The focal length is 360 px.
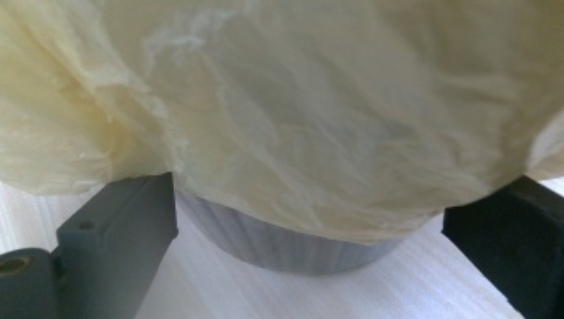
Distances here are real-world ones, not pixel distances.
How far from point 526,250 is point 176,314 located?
17.3 cm

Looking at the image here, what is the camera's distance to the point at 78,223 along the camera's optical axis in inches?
2.53

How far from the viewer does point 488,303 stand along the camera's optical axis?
0.619 ft

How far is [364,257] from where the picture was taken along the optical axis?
193mm

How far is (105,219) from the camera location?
65 mm

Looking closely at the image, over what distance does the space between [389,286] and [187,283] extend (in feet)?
0.36

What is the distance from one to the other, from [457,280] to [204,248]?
0.14m

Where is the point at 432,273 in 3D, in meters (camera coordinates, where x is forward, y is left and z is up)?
(0.198, -0.082, -0.062)

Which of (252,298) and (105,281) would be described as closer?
(105,281)

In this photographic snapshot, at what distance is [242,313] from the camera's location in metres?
0.19

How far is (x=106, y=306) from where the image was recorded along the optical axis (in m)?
0.07

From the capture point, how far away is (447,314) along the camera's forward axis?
7.33 inches

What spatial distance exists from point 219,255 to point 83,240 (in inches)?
6.01

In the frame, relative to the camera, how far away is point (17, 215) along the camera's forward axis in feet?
0.75

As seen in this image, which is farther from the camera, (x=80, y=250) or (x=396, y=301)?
(x=396, y=301)

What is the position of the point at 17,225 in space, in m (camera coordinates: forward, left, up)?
(0.225, 0.168, -0.042)

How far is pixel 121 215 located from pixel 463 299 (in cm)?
18.6

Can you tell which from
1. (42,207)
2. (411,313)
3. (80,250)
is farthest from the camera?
(42,207)

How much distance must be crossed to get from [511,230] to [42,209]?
0.26 meters

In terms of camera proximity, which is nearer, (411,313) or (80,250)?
(80,250)

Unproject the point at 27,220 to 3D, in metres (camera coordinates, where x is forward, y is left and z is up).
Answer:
(0.227, 0.163, -0.039)

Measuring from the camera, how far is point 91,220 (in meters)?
0.07

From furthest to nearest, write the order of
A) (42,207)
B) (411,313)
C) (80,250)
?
1. (42,207)
2. (411,313)
3. (80,250)
